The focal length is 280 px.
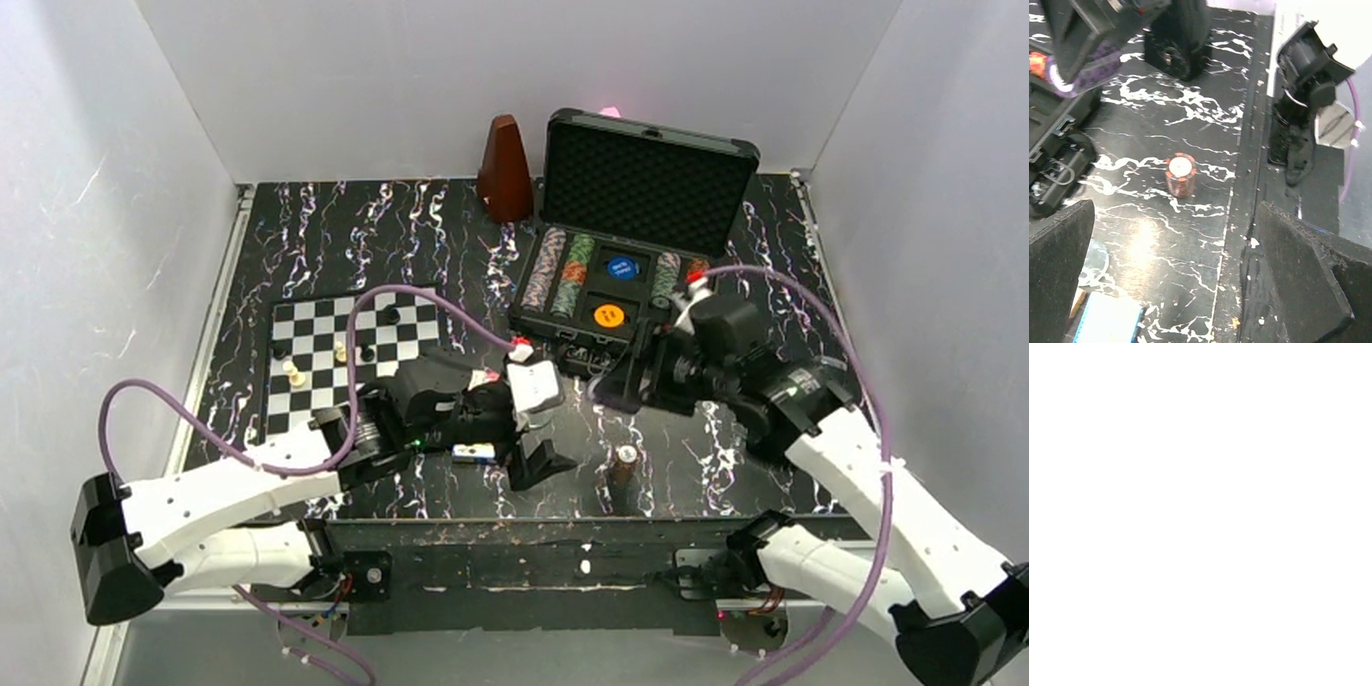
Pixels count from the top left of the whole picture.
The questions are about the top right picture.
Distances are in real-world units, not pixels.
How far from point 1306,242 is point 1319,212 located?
34.3cm

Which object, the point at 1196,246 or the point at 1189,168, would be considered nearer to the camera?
the point at 1189,168

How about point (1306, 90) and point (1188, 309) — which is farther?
point (1306, 90)

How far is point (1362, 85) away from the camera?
1.704ft

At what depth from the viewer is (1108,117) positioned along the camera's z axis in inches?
18.19

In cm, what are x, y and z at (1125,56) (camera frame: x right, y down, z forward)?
(-14.2, -21.8, 52.2)

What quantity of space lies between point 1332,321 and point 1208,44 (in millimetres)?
487

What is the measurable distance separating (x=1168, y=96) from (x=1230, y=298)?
333 millimetres

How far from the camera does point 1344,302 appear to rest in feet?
0.251

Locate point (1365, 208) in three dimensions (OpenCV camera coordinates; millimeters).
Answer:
(236, 54, 418)

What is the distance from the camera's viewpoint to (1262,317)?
352mm

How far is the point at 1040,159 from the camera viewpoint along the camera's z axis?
0.373 metres

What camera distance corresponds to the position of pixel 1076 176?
1.296 ft

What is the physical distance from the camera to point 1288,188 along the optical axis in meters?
0.427

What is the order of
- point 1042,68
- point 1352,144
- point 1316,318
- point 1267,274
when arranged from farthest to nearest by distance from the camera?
1. point 1352,144
2. point 1042,68
3. point 1267,274
4. point 1316,318

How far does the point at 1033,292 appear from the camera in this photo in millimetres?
84

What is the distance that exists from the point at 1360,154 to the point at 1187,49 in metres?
0.322
